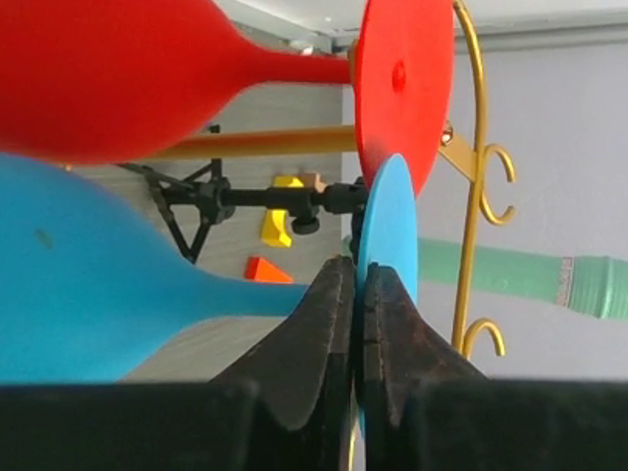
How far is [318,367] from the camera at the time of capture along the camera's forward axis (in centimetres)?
8.5

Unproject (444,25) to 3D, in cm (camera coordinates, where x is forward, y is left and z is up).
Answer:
(20.5, -4.1, 6.6)

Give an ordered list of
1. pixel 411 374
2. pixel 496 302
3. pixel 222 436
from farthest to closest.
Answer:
1. pixel 496 302
2. pixel 411 374
3. pixel 222 436

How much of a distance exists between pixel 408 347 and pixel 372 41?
98mm

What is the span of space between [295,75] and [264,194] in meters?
0.337

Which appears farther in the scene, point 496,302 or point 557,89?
point 496,302

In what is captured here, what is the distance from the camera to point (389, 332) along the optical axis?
0.097 meters

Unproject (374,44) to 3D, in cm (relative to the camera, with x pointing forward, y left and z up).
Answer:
(16.6, -1.6, 4.9)

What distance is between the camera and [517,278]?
1.583 feet

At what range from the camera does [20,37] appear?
0.656ft

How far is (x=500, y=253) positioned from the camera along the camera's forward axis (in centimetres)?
49.2

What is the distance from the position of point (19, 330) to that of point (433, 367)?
11.4 centimetres

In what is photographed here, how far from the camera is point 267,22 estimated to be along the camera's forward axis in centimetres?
72.5

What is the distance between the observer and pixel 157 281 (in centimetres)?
17.3

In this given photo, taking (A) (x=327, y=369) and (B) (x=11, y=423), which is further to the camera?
(A) (x=327, y=369)

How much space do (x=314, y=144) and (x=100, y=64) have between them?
0.084 metres

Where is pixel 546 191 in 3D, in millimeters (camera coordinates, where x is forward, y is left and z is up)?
(824, -295, 56)

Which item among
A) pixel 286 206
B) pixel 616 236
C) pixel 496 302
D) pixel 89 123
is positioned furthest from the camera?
pixel 496 302

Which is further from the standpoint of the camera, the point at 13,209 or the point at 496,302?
the point at 496,302

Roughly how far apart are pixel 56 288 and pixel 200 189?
39.2 cm

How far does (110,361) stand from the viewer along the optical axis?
6.89 inches

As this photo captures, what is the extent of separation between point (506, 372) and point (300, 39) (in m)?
0.497

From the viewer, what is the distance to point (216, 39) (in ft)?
0.674
